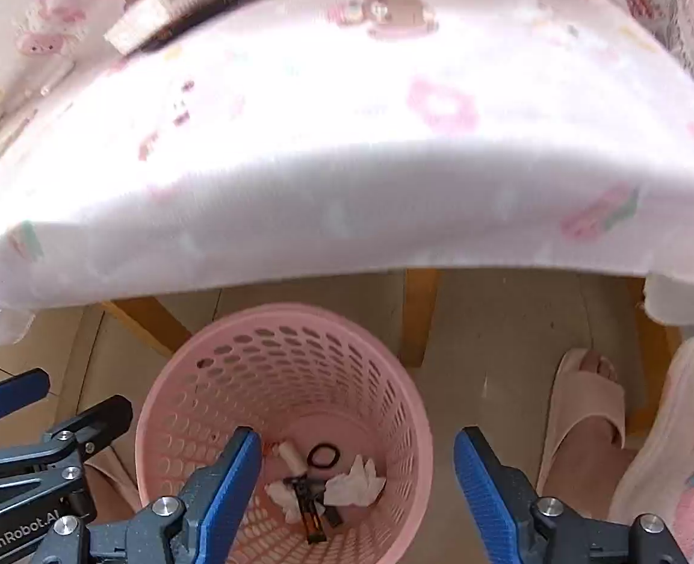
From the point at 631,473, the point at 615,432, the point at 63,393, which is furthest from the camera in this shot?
the point at 63,393

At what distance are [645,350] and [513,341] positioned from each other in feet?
0.632

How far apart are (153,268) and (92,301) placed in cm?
4.5

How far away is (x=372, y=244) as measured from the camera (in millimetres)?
97

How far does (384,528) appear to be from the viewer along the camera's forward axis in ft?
0.836

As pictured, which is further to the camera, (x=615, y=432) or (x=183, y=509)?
(x=615, y=432)

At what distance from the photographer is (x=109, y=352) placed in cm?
55.2

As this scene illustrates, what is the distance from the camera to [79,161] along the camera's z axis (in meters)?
0.106

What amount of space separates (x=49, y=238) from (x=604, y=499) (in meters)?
0.416

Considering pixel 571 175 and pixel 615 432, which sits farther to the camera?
pixel 615 432

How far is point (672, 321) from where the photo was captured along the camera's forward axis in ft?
0.500

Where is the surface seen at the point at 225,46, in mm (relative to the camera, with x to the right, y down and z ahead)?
(-56, -112, 140)

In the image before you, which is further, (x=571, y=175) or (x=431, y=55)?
(x=431, y=55)

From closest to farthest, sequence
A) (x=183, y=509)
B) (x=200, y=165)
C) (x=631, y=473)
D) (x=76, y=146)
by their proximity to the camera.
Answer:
(x=183, y=509)
(x=200, y=165)
(x=76, y=146)
(x=631, y=473)

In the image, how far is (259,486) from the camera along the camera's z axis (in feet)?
1.330

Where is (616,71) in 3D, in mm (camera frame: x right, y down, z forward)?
(110, -95, 106)

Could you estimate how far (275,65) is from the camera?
0.115 meters

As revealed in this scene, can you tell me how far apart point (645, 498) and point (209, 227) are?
296 mm

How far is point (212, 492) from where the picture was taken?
2.96 inches

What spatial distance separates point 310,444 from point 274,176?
42.1 cm

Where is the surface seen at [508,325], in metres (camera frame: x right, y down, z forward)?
(0.233, 0.057, 0.495)

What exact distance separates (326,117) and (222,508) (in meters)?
0.101

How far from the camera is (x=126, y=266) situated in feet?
0.334
